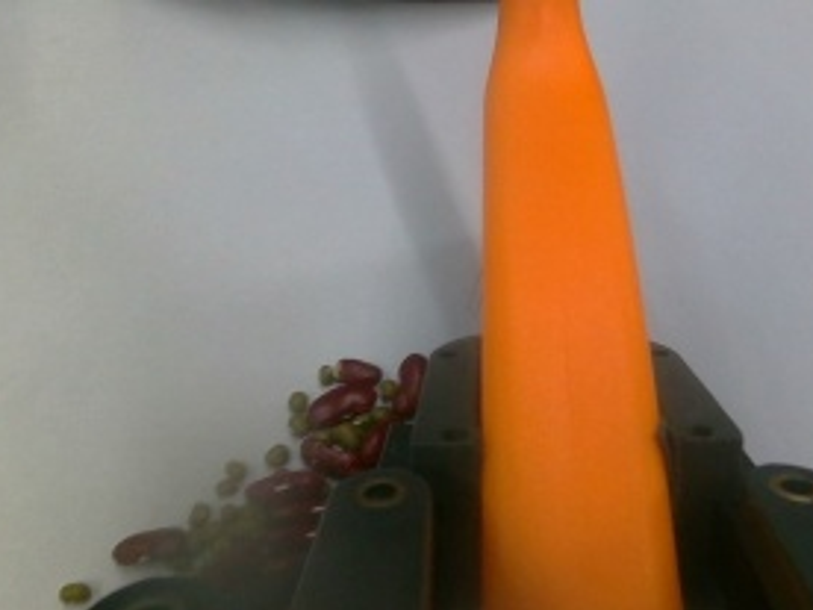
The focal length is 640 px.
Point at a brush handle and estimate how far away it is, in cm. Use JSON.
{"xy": [561, 366], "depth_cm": 8.5}
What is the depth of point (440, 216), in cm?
18.6
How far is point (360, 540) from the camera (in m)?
0.06
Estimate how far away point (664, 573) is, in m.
0.07
